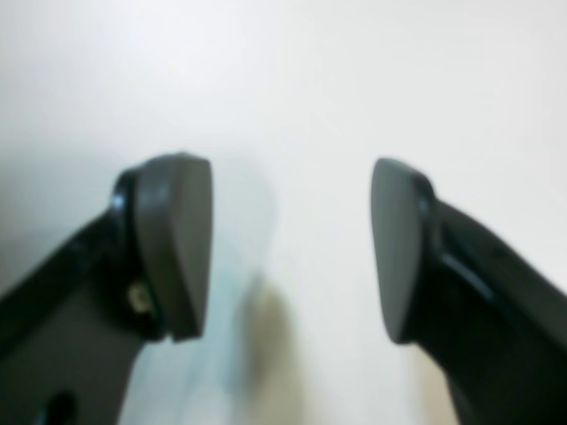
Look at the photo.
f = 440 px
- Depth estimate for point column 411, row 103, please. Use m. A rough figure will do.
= 0.15
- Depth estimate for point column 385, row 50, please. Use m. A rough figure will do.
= 0.15
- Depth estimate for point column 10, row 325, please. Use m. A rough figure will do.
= 0.06
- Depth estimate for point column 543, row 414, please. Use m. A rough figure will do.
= 0.06
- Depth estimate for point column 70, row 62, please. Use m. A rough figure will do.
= 0.15
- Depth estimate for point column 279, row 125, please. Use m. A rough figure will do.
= 0.15
